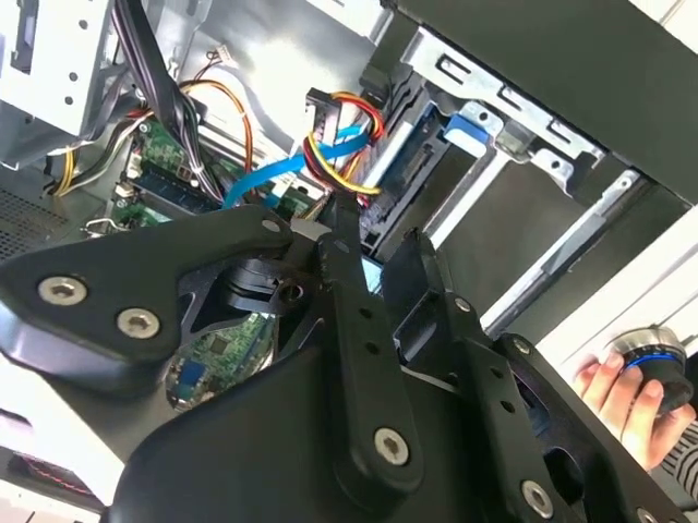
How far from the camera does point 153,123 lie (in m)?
0.319

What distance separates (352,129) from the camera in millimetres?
252

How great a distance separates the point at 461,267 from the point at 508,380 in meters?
0.215

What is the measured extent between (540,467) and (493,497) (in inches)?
0.48

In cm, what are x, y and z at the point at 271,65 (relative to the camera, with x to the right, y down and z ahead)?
(-5.4, -13.7, 30.5)

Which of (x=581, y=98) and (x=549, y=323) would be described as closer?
(x=581, y=98)

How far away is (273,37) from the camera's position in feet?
0.970

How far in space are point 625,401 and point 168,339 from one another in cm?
43.2

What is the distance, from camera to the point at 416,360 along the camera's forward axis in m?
0.115

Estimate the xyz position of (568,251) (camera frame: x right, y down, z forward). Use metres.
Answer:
(0.092, -0.003, 0.178)

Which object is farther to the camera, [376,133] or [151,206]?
[151,206]

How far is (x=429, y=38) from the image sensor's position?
14.0 centimetres

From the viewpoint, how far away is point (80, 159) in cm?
34.2

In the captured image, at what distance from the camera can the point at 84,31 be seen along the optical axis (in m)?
0.154

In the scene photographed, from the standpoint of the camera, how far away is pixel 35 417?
63 millimetres

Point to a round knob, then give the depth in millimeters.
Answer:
[654, 365], 385 millimeters

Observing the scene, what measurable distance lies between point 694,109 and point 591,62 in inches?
1.56

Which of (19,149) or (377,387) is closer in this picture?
(377,387)
